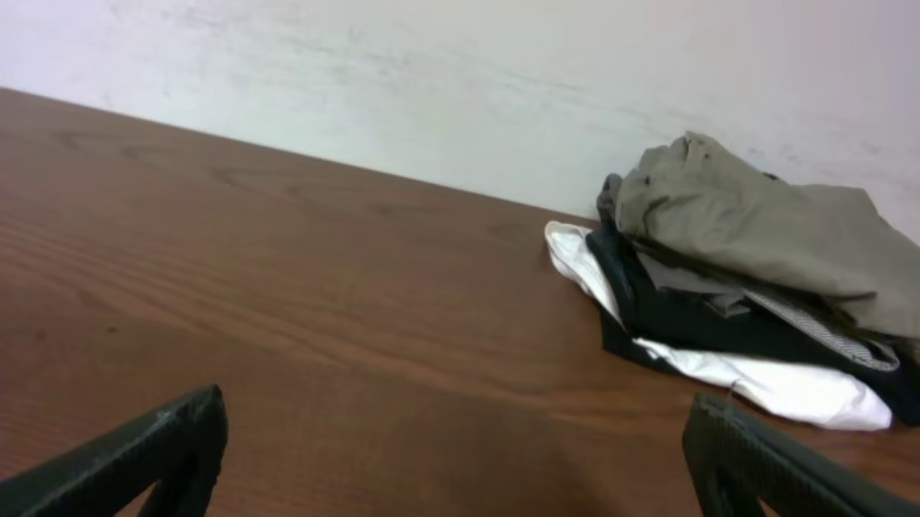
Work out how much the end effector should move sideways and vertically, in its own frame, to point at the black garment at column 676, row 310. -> right: 16.8 centimeters and down: 11.5 centimeters
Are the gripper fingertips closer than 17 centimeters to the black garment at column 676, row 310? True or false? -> false
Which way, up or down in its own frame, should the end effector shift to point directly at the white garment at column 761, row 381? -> down
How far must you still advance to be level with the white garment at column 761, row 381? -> 21.5 centimeters
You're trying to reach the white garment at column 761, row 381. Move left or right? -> right
